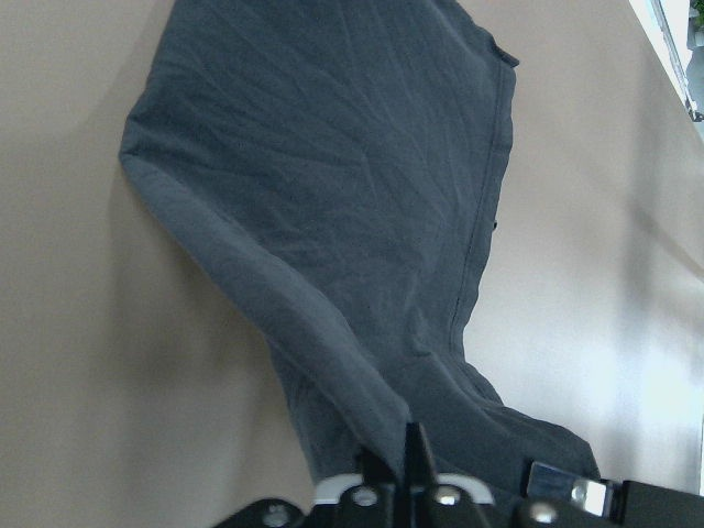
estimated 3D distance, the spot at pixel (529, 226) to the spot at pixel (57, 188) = 43 cm
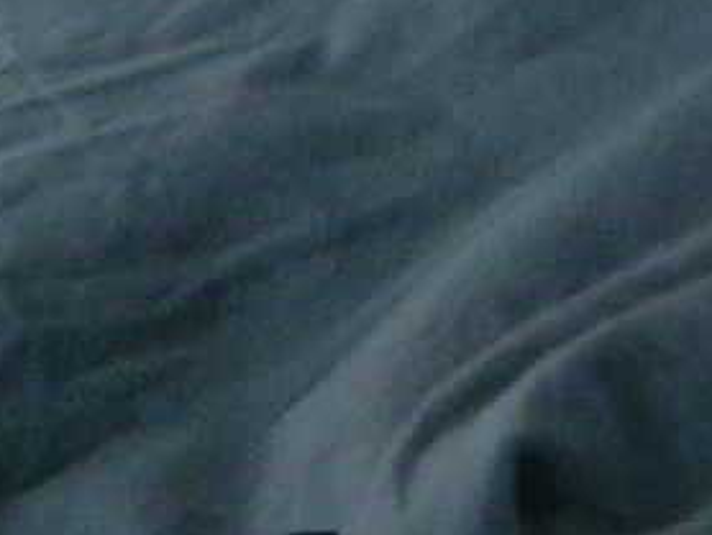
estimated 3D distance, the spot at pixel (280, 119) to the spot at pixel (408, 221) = 4 cm
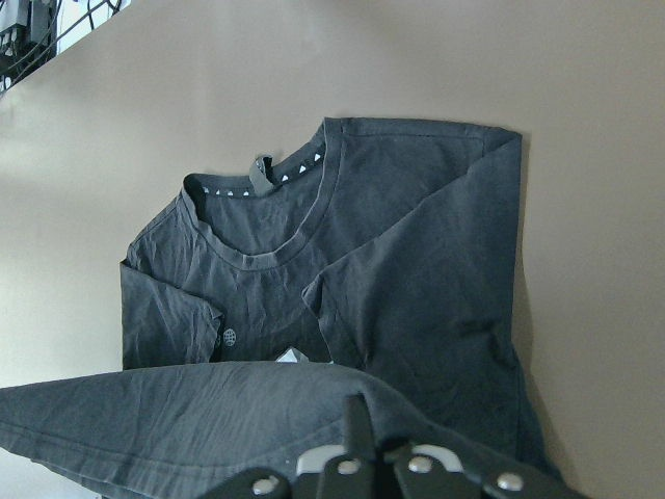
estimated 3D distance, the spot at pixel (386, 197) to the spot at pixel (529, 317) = 14 cm
